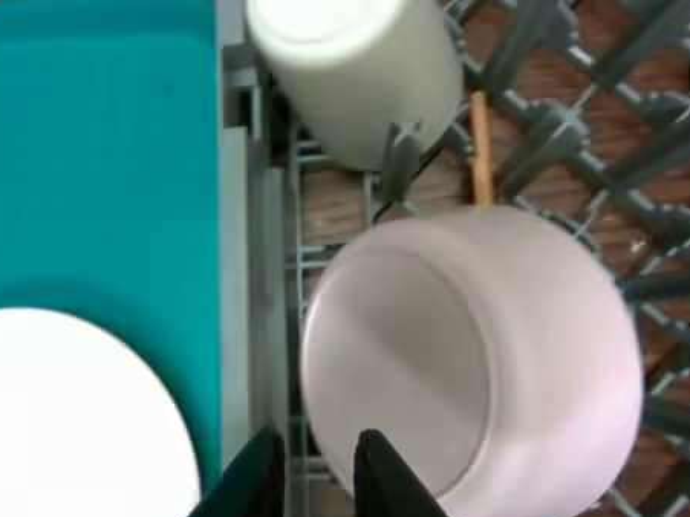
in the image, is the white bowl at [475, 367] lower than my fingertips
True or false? False.
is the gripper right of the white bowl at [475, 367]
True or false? false
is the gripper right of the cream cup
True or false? false
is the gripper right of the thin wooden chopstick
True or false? false
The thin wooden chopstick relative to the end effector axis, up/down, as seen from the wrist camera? 3.0 centimetres up in the tool frame.
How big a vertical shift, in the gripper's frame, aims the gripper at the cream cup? 6.5 centimetres up.
